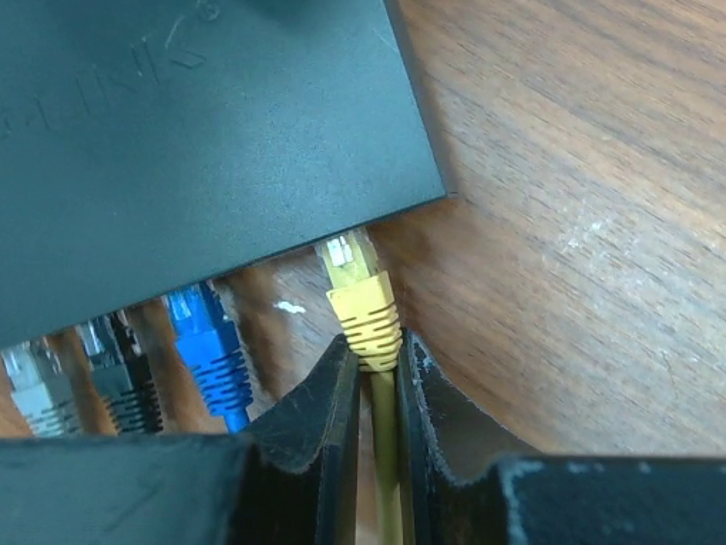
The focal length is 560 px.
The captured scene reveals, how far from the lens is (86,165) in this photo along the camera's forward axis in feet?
0.44

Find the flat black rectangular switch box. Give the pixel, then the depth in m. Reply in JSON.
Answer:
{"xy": [158, 110], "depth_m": 0.131}

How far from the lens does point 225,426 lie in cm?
16.3

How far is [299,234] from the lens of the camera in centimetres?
12.7

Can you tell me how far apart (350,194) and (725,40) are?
0.325 ft

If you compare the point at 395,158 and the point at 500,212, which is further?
the point at 500,212

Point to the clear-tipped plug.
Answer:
[362, 299]

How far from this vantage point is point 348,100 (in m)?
0.12

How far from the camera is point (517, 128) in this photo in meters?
0.14

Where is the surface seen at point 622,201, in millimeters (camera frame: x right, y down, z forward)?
(66, -18, 138)

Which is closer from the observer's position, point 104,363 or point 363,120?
point 363,120

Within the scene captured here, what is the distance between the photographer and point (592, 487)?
3.3cm

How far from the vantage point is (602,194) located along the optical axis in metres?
0.14

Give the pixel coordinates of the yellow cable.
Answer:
(380, 474)

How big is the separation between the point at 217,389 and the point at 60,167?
6.6cm

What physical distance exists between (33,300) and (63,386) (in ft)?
0.10

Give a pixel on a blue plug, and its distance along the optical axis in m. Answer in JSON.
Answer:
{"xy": [211, 346], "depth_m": 0.140}

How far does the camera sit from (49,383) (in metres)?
0.15

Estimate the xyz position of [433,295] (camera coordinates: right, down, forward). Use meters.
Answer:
(0.019, 0.006, 0.150)

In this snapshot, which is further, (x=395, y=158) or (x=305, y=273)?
(x=305, y=273)

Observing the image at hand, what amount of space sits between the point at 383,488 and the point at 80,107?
0.382 ft
